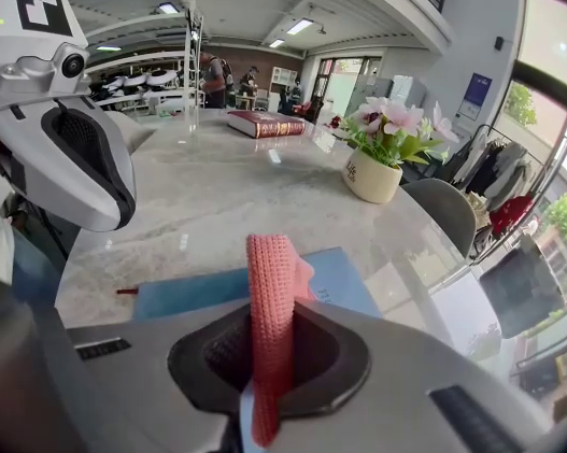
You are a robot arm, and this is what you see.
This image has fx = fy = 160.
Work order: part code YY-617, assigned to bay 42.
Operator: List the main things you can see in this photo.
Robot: Table, potted flowers, red book, blue flat item, pink fabric, clothes rack, chairs, people
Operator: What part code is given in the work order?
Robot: YY-617
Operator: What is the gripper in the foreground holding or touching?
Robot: A piece of pinkish-red textured fabric
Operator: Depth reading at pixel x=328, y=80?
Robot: Measured from the camera, pixel x=328, y=80 is 376.4 cm away.
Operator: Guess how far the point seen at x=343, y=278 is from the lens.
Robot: The image puts the point seen at x=343, y=278 at a depth of 16.5 cm.
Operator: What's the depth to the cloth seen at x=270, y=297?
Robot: From where the picture was taken, the cloth seen at x=270, y=297 is about 7.4 cm away.
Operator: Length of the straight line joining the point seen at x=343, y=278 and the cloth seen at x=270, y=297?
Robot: The Euclidean distance from the point seen at x=343, y=278 to the cloth seen at x=270, y=297 measures 11.6 cm.
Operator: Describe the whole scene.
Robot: A glossy, marbled table stands in a bright indoor space with large windows, holding a pot of pink and white flowers, a thick red book and a flat blue item. Parts of robotic grippers show in the foreground and at the left. People and shelving are in the background, and clothes hang on a rack to the right.
